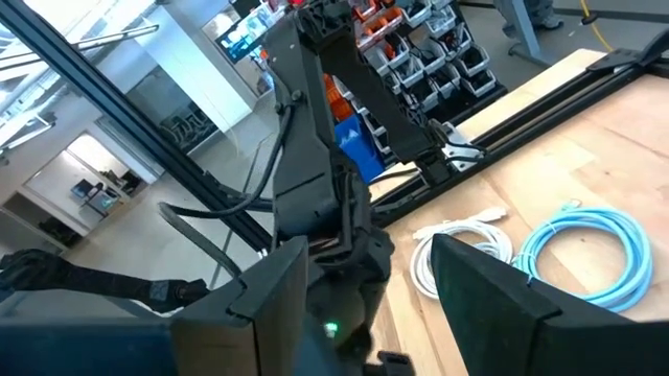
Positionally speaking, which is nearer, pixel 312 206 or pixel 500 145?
pixel 312 206

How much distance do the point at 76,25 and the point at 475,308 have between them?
17.196 ft

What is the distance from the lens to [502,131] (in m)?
0.636

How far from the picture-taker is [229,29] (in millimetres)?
5002

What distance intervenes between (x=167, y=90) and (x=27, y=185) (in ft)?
8.068

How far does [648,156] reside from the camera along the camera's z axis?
0.443m

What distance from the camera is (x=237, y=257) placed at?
9.607 feet

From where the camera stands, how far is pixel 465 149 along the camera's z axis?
64.0 cm

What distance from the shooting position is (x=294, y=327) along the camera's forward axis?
0.086 m

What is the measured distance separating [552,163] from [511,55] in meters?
2.396

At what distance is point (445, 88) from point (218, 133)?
458.7 cm

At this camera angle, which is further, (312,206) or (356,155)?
(356,155)

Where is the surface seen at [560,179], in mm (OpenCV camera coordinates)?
(337, -17, 501)

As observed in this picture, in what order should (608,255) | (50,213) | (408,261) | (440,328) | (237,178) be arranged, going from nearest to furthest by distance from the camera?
1. (608,255)
2. (440,328)
3. (408,261)
4. (237,178)
5. (50,213)

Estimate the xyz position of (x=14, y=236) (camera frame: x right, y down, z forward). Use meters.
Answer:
(-4.606, 0.660, 4.777)

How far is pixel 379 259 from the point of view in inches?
10.42

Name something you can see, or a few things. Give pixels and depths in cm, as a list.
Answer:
- light-blue coil [584, 256]: 40.3 cm

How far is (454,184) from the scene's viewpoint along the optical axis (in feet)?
2.065
